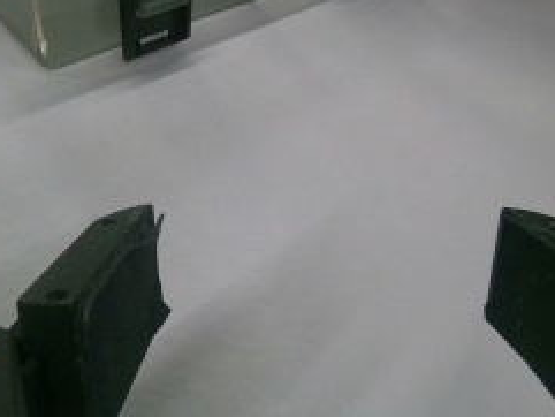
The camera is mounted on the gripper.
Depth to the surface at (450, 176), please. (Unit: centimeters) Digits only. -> 19.1
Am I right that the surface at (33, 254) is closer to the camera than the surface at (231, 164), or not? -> Yes
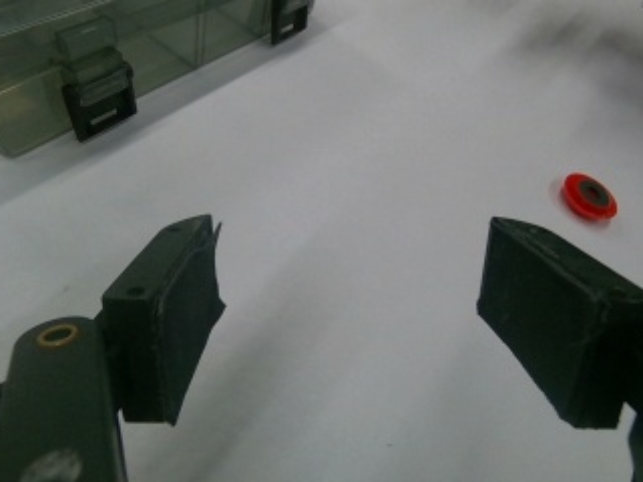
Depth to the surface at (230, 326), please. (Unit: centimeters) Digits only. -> 14.7
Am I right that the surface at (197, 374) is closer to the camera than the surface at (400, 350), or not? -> Yes
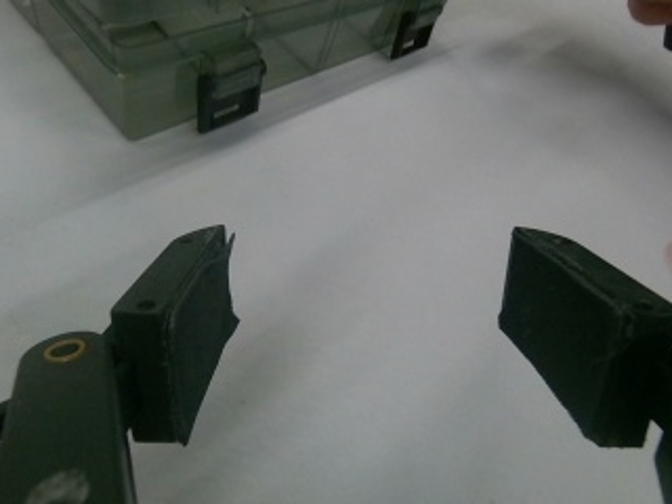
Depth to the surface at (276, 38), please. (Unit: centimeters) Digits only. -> 17.2
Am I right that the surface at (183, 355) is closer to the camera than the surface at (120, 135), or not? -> Yes
